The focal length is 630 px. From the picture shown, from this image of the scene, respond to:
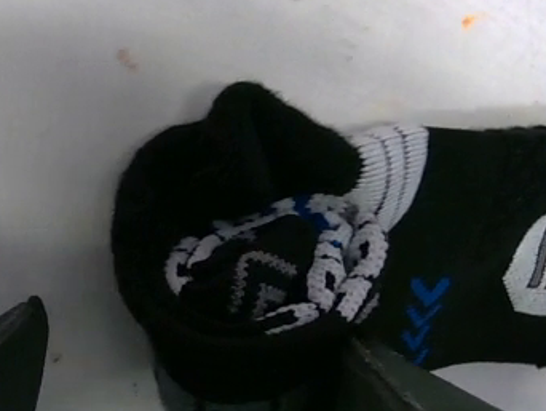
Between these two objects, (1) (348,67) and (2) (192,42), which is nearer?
(2) (192,42)

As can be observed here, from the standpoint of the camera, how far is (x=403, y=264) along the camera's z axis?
18.9 cm

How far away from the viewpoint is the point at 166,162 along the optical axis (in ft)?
0.450

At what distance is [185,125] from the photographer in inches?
5.88

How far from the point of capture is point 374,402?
10.2cm

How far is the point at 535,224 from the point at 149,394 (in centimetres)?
13.4

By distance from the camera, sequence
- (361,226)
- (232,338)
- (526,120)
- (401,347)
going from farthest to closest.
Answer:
(526,120), (401,347), (361,226), (232,338)

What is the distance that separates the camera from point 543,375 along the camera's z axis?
0.927ft

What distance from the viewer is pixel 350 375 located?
0.118 m

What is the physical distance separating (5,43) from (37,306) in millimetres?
59

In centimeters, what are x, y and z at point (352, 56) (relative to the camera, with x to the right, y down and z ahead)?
(2.1, -4.0, 17.6)

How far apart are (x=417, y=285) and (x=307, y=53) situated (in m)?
0.078

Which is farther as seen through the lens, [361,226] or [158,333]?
[361,226]

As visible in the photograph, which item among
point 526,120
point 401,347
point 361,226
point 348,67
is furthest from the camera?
point 526,120

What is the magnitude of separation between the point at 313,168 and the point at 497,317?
4.45 inches

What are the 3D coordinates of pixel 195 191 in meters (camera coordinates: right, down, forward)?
(-0.017, -0.003, 0.136)

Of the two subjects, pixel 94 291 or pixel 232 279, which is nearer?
pixel 232 279

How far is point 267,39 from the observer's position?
0.160m

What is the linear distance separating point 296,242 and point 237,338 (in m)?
0.024

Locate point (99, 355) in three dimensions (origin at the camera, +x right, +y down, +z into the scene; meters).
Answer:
(-0.046, 0.040, 0.160)

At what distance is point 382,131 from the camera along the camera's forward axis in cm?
17.5

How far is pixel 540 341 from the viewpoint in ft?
0.778
